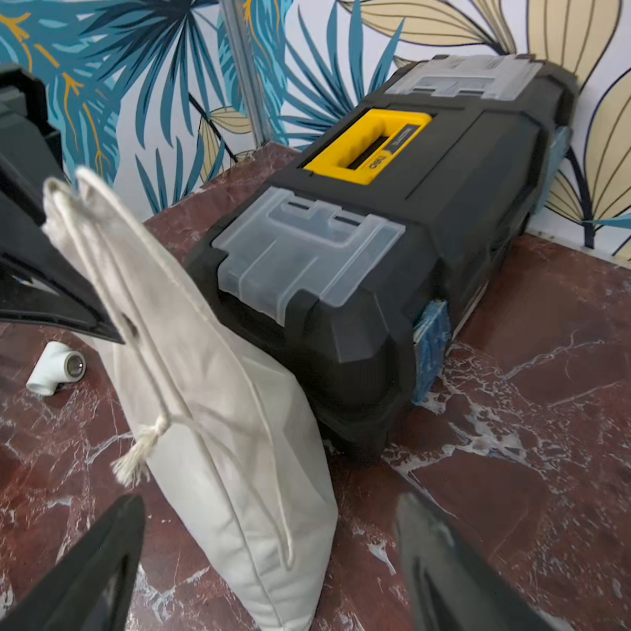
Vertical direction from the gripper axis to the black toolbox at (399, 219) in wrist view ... Up
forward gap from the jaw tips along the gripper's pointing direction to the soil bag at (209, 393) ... 0.05 meters
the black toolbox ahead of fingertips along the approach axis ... 0.20 meters
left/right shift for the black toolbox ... 0.09 meters to the right
